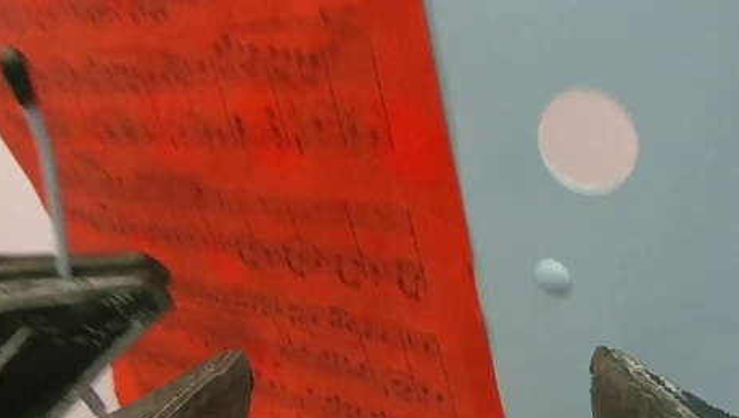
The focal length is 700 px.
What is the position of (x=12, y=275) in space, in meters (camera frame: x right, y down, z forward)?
(-0.097, 0.019, 0.196)

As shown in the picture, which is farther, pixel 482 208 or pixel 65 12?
pixel 65 12

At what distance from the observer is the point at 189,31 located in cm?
19.5

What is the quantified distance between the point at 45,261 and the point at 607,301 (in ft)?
0.50

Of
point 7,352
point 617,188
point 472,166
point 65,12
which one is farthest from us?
point 65,12

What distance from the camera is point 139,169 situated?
0.763ft

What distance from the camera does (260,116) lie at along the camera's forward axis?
0.19 m

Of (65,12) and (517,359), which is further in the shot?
(65,12)

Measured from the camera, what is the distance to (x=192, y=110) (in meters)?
0.21

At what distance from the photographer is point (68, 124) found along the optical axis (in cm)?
24.3

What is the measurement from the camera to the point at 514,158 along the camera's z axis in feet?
0.49

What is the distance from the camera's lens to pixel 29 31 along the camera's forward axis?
0.24 metres

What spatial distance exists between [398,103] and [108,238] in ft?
0.47

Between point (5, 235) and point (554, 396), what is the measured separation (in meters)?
0.57

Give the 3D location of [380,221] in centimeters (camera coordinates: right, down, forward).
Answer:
(0.3, 0.3, 18.4)

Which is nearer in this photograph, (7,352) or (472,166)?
(472,166)

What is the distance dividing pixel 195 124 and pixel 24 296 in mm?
66

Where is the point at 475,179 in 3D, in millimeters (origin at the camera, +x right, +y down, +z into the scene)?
(24, -7, 159)

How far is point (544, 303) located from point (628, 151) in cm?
4.5

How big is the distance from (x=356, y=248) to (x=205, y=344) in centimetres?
9.2

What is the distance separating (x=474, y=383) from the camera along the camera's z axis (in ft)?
0.61

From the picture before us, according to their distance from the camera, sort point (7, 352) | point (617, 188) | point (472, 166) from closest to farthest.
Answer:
1. point (617, 188)
2. point (472, 166)
3. point (7, 352)

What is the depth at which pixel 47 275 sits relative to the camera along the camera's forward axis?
0.20 meters
